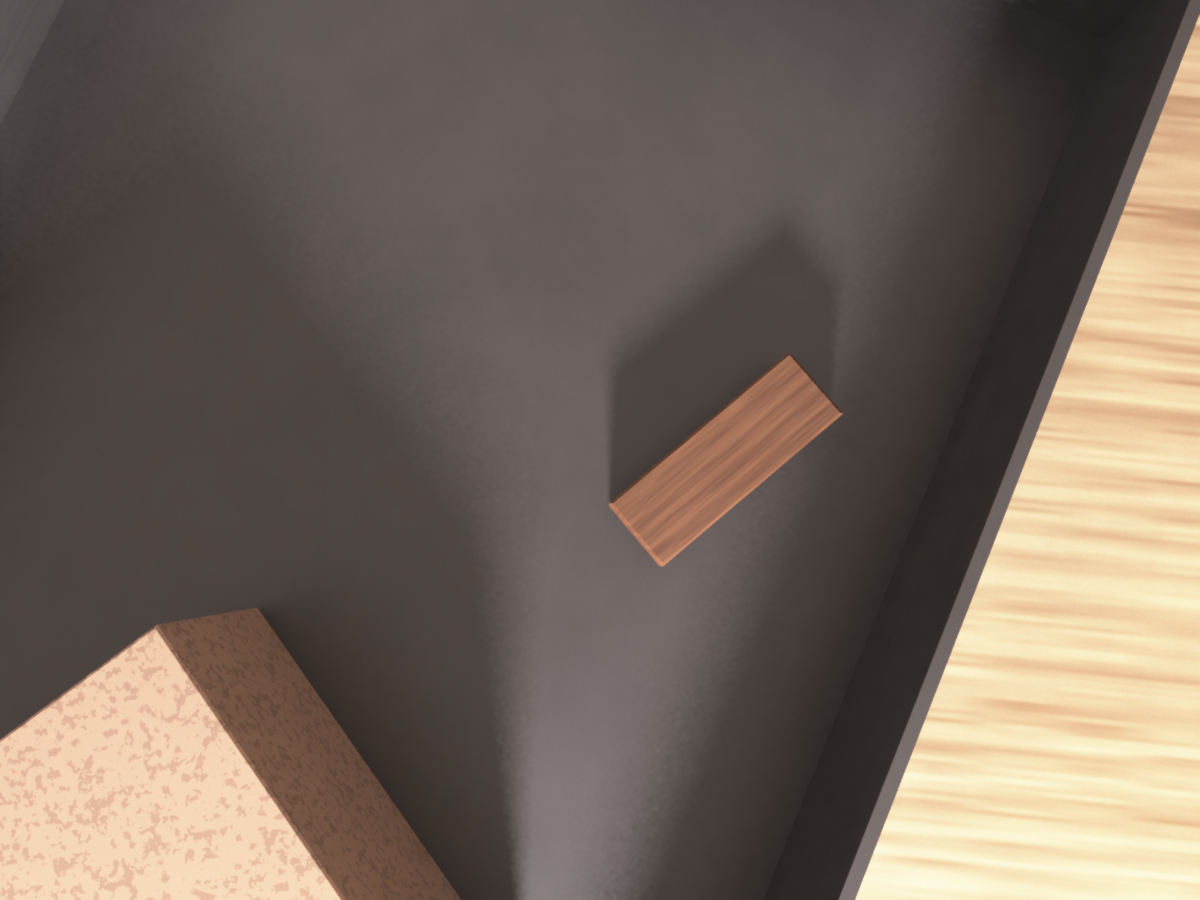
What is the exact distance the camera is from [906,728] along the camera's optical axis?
284 millimetres

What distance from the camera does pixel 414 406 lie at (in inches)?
14.48

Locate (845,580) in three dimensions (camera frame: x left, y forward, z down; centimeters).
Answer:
(-9.2, 35.9, 4.9)

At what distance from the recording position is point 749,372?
368 millimetres

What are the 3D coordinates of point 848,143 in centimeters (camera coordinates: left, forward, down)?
(-9.8, 37.7, -12.1)

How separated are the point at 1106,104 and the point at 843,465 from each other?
0.160 metres

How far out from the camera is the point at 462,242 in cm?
37.4

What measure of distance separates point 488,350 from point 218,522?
122mm

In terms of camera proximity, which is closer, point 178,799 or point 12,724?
point 178,799

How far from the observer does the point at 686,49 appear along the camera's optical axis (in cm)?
38.1

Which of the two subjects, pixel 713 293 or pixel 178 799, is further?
pixel 713 293

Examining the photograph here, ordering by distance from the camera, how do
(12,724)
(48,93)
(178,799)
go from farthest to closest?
(48,93), (12,724), (178,799)

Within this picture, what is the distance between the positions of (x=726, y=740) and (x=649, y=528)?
3.41 inches

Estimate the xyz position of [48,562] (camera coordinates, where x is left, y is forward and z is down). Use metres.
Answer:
(0.210, 0.363, 0.043)

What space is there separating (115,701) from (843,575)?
248 millimetres

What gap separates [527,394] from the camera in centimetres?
36.8

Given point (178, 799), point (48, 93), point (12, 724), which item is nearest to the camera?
point (178, 799)

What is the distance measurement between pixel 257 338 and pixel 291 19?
131mm

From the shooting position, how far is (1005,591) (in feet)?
1.186

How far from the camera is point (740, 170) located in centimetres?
37.6

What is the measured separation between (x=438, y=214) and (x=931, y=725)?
0.271 m

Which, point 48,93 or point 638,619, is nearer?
point 638,619

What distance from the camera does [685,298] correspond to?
1.217 ft
